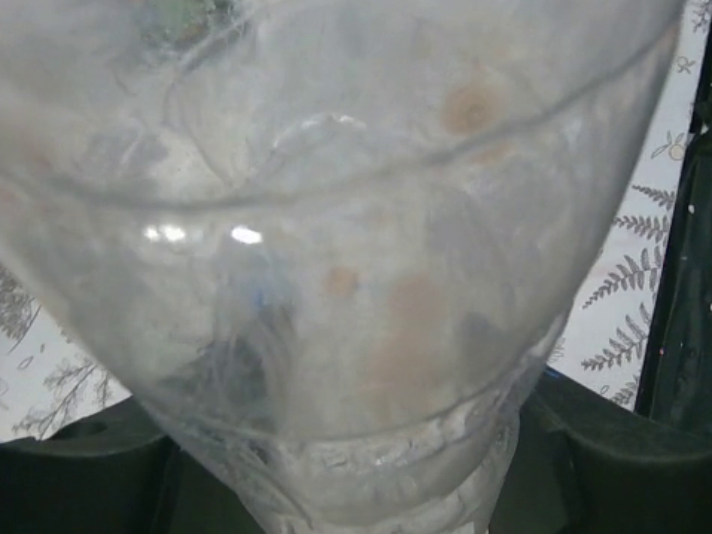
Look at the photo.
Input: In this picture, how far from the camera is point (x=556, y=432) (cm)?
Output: roughly 7.8 cm
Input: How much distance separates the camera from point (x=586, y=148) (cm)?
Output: roughly 27.6 cm
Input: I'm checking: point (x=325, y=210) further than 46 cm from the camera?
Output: no
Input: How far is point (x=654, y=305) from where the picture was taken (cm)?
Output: roughly 28.2 cm
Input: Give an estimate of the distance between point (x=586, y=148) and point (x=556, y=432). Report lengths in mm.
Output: roughly 229 mm
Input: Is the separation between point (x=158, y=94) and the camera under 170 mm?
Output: no
